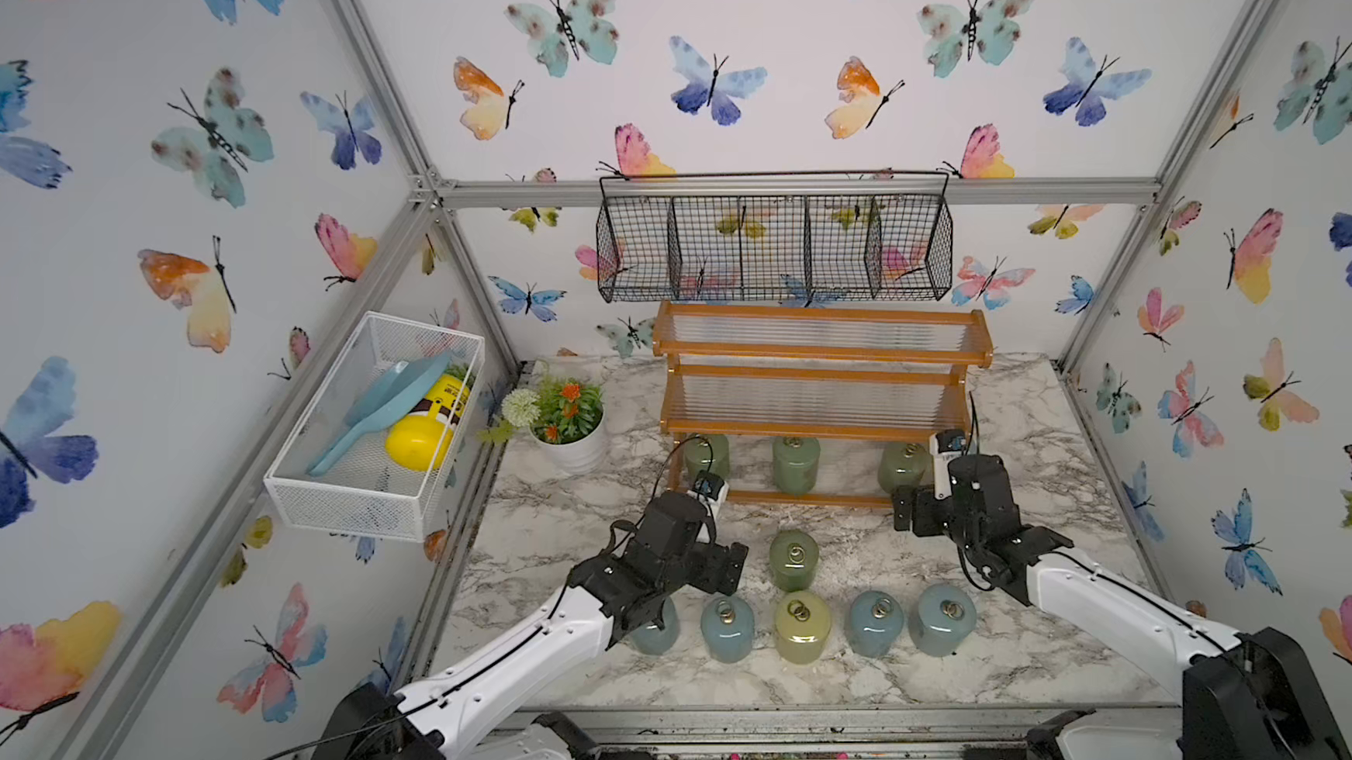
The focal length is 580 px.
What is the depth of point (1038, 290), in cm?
112.8
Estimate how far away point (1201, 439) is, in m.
0.898
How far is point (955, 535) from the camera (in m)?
0.737
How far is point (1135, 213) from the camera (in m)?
0.995
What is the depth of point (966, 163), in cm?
94.5
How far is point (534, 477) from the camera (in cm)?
106.3
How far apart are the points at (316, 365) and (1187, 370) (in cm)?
121.9
